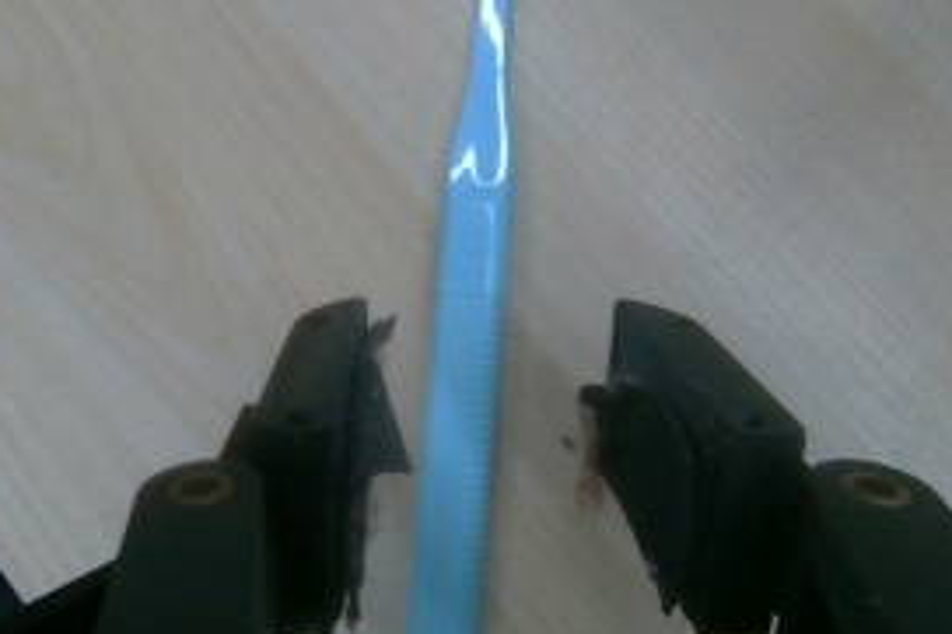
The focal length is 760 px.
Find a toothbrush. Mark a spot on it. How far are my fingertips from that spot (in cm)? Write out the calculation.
Where the fingertips would meet: pixel (478, 352), depth ≈ 11.2 cm
Toothbrush: pixel (442, 621), depth ≈ 13.5 cm
Forward = object depth - fingertip depth = 13.5 - 11.2 = 2.3 cm
Right of the fingertips ≈ -0.5 cm
Down from the fingertips ≈ 4.9 cm
Total distance = sqrt(forward^2 + right^2 + down^2) = sqrt(2.3^2 + (-0.5)^2 + 4.9^2) = 5.4 cm
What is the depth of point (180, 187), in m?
0.152
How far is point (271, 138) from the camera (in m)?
0.150
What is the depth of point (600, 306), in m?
0.139
